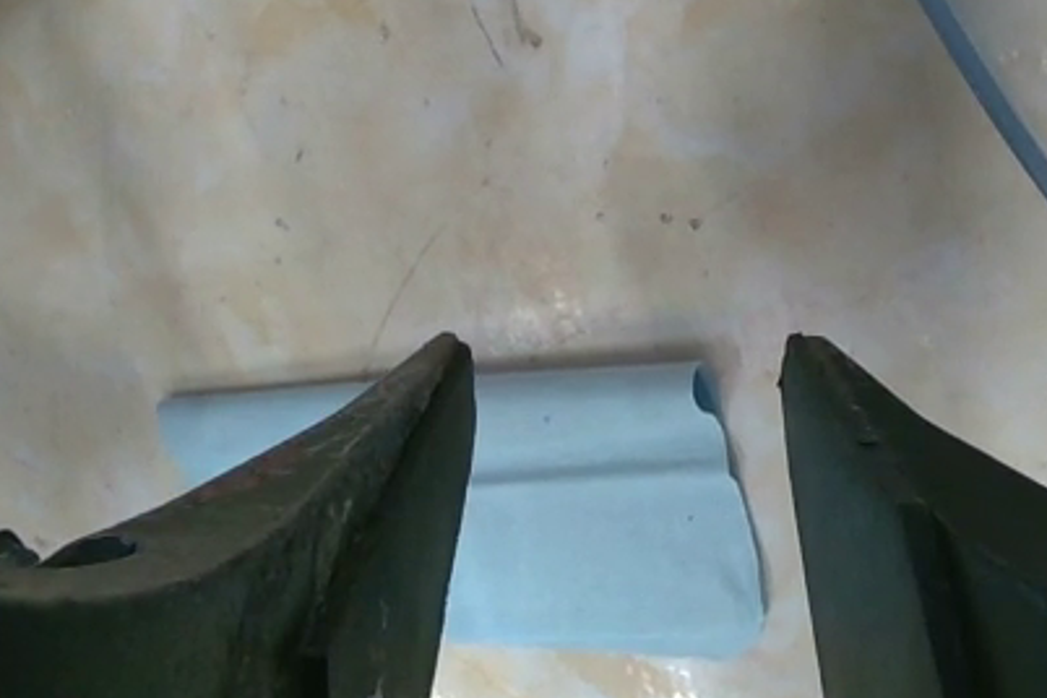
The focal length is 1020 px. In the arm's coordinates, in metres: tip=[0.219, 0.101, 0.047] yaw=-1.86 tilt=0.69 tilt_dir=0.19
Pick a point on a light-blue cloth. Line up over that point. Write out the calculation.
Light-blue cloth: pixel (602, 543)
Spot straight below the gripper: (711, 273)
Error right in the image ~ -0.022 m
Error up in the image ~ -0.062 m
Image right, in the arm's axes = (cos(yaw), sin(yaw)) = (cos(-1.86), sin(-1.86)) = (-0.285, -0.958)
Image up, in the arm's axes = (-sin(yaw), cos(yaw)) = (0.958, -0.285)
Move = error right * image right + error up * image up = -0.022 * (-0.285, -0.958) + (-0.062) * (0.958, -0.285) = (-0.053, 0.039) m
Target = tip + move = (0.219, 0.101) + (-0.053, 0.039) = (0.166, 0.140) m
Distance to move = sqrt((-0.053)**2 + 0.039**2) = 0.066 m
Lined up already (within 0.02 m)? 0.066 >= 0.02, so no
